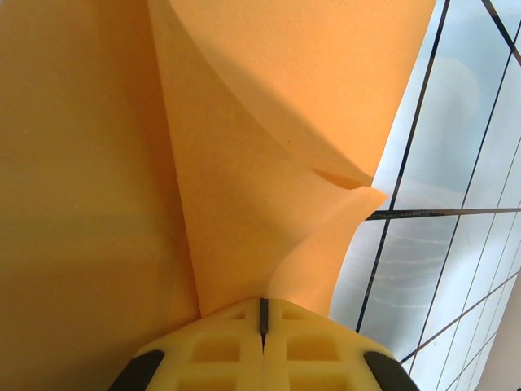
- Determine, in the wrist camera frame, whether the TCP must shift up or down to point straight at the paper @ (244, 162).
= up
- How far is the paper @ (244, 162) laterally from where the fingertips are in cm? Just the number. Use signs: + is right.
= -0.5
